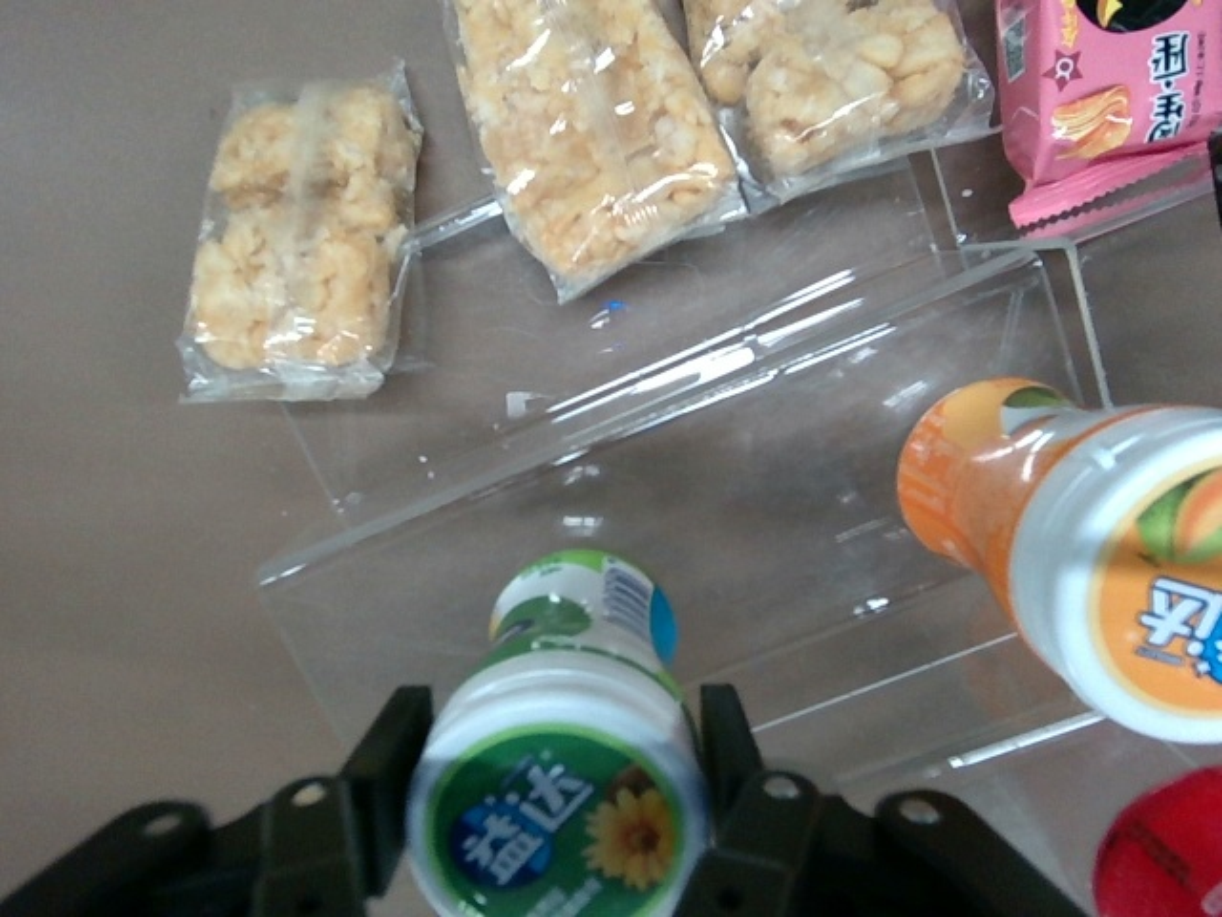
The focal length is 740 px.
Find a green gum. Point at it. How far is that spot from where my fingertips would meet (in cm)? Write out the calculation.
Where the fingertips would meet: pixel (573, 712), depth ≈ 15.5 cm
Green gum: pixel (558, 788), depth ≈ 12.3 cm
Forward = object depth - fingertip depth = 12.3 - 15.5 = -3.2 cm
Right of the fingertips ≈ -0.1 cm
Down from the fingertips ≈ 0.2 cm
Total distance = √(forward² + right² + down²) = √((-3.2)² + (-0.1)² + 0.2²) = 3.2 cm
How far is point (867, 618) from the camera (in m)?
0.296
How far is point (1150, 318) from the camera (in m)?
0.269
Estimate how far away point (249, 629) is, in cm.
30.7
